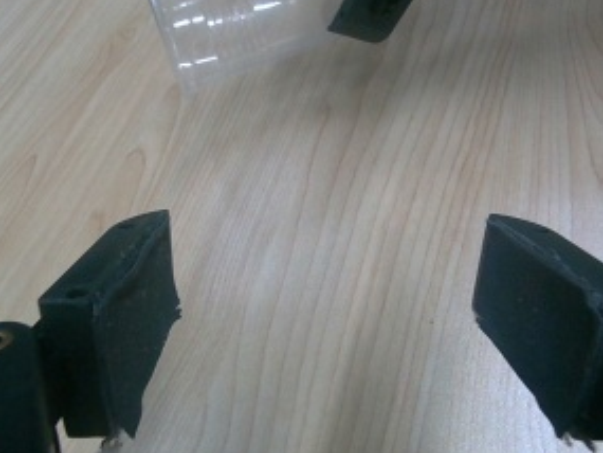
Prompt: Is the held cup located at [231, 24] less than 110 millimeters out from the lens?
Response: No

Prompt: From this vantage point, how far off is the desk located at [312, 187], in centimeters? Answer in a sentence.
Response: In camera coordinates, the desk located at [312, 187] has a depth of 21.9 centimeters.

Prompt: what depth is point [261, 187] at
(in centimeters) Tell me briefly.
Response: In camera coordinates, point [261, 187] has a depth of 22.3 centimeters.

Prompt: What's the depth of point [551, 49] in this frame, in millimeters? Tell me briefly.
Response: The camera sees point [551, 49] at a depth of 240 millimeters.

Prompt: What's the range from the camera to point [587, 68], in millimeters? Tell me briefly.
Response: In camera coordinates, point [587, 68] has a depth of 230 millimeters.

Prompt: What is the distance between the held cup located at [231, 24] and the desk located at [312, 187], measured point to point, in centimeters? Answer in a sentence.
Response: The actual distance between the held cup located at [231, 24] and the desk located at [312, 187] is close to 8.2 centimeters.

